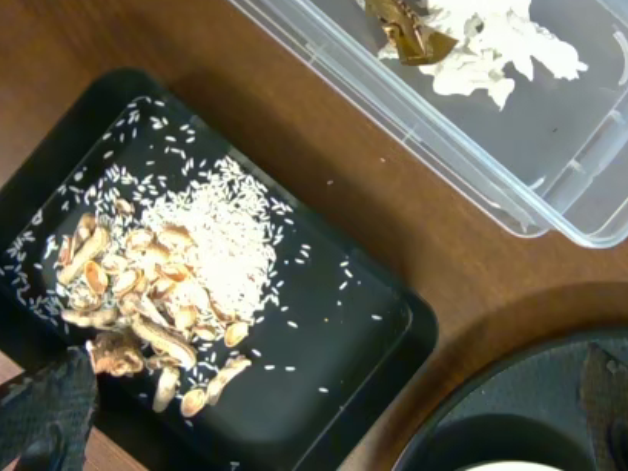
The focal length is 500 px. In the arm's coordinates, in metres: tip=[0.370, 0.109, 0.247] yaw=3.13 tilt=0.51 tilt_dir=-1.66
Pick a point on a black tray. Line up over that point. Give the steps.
Black tray: pixel (281, 425)
Where the gripper would land: (322, 264)
Gap right in the picture ≈ -0.027 m
Gap up in the picture ≈ -0.112 m
Picture right, in the arm's axes = (cos(yaw), sin(yaw)) = (cos(3.13), sin(3.13)) = (-1.000, 0.012)
Picture up, in the arm's axes = (-sin(yaw), cos(yaw)) = (-0.012, -1.000)
Move = gap right × picture right + gap up × picture up = -0.027 × (-1.000, 0.012) + (-0.112) × (-0.012, -1.000) = (0.028, 0.112) m
Goal = tip + move = (0.370, 0.109) + (0.028, 0.112) = (0.398, 0.221) m
Length of the move = √(0.028² + 0.112²) = 0.115 m
Lined up before the move (within 0.02 m)? 0.115 ≥ 0.02, so no
